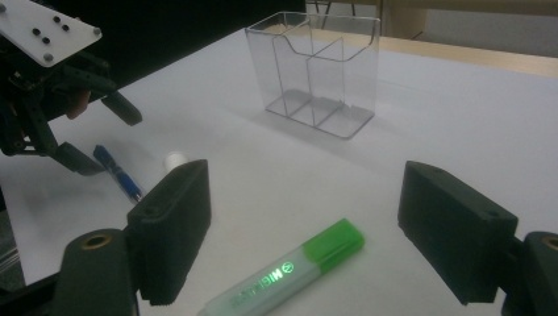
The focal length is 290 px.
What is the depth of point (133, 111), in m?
0.32
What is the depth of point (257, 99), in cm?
39.4
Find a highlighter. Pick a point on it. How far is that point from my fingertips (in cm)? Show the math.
Where the fingertips would meet: at (301, 174), depth: about 11.2 cm
Highlighter: at (290, 273), depth: about 18.7 cm
Forward = object depth - fingertip depth = 18.7 - 11.2 = 7.5 cm
Right of the fingertips: about -0.1 cm
Down from the fingertips: about 6.9 cm
Distance = sqrt(forward^2 + right^2 + down^2) = sqrt(7.5^2 + (-0.1)^2 + 6.9^2) = 10.2 cm
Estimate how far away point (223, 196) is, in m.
0.27
